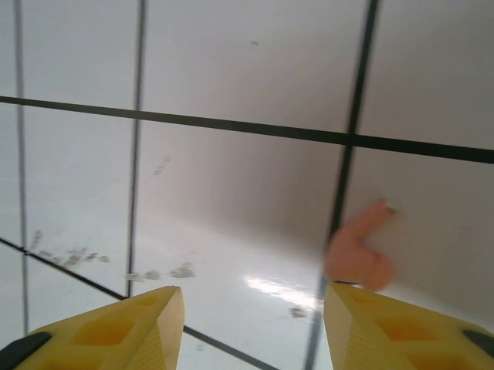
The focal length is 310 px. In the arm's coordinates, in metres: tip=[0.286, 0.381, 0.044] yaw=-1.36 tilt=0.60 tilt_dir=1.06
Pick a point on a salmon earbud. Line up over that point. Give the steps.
Salmon earbud: at (352, 262)
Where the gripper would land: (289, 268)
Gap right in the picture ≈ 0.024 m
Gap up in the picture ≈ 0.006 m
Picture right, in the arm's axes = (cos(yaw), sin(yaw)) = (cos(-1.36), sin(-1.36)) = (0.209, -0.978)
Picture up, in the arm's axes = (-sin(yaw), cos(yaw)) = (0.978, 0.209)
Move = gap right × picture right + gap up × picture up = 0.024 × (0.209, -0.978) + 0.006 × (0.978, 0.209) = (0.011, -0.022) m
New position = tip + move = (0.286, 0.381) + (0.011, -0.022) = (0.297, 0.359) m
Distance to move = √(0.011² + (-0.022)²) = 0.025 m
Already lined up (within 0.02 m)? 0.025 ≥ 0.02, so no
